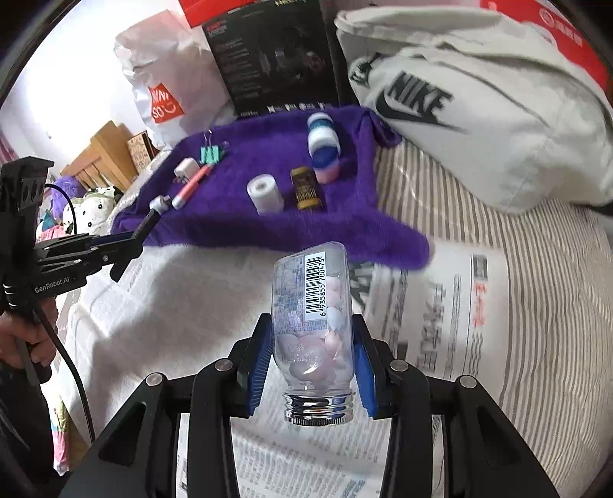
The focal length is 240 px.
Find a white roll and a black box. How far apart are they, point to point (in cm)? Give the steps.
White roll: pixel (263, 189), depth: about 21.9 cm
Black box: pixel (264, 80), depth: about 30.7 cm
Gap across the image: about 23.8 cm
Depth gap = 30.7 - 21.9 = 8.8 cm
Straight-line distance = sqrt(gap across the image^2 + depth gap^2) = sqrt(23.8^2 + 8.8^2) = 25.4 cm
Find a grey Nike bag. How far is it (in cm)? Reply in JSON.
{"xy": [488, 139], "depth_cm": 14.1}
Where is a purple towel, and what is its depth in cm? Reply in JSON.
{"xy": [220, 217], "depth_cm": 19.5}
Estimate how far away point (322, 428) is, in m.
0.125
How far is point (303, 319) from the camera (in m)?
0.099
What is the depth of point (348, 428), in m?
0.122
